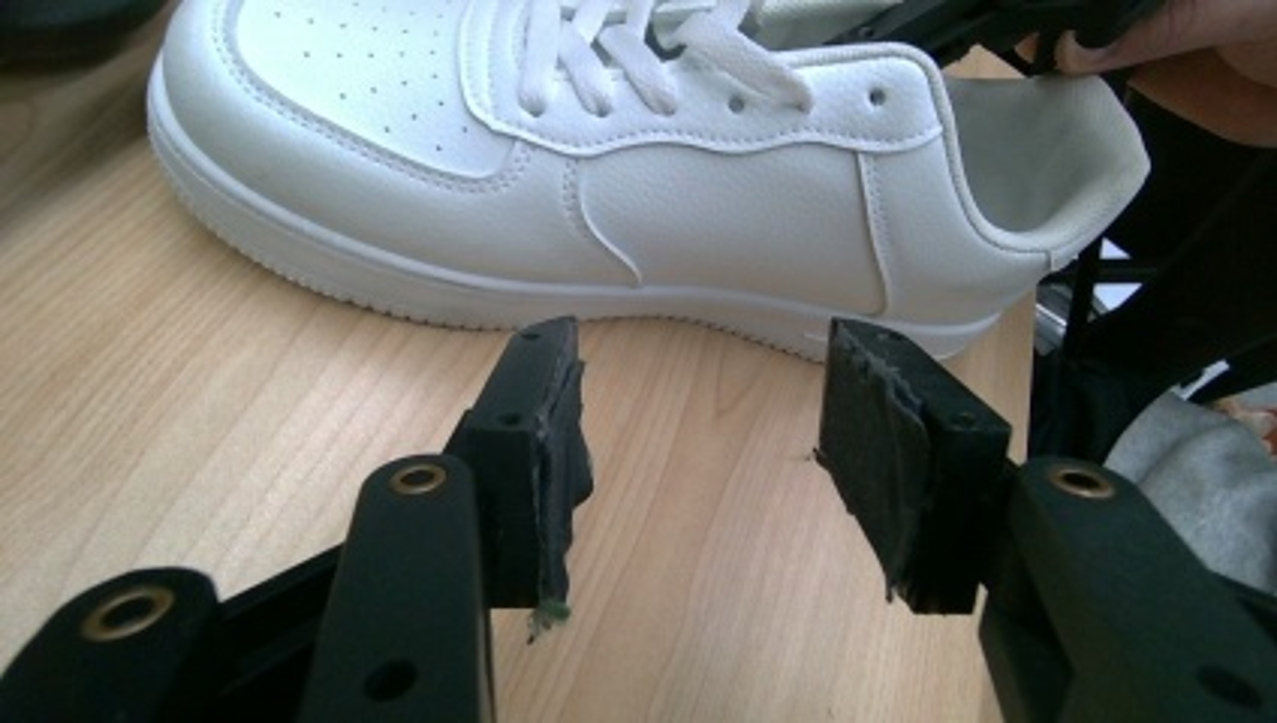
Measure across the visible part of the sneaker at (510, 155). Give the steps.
True size ≈ 25.9 cm
Opposite edges: (152, 124), (1118, 208)
Size in pixels = √((1118 - 152)² + (208 - 124)²) = 970 px
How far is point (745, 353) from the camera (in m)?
0.237
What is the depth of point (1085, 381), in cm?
30.3
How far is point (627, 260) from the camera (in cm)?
18.0
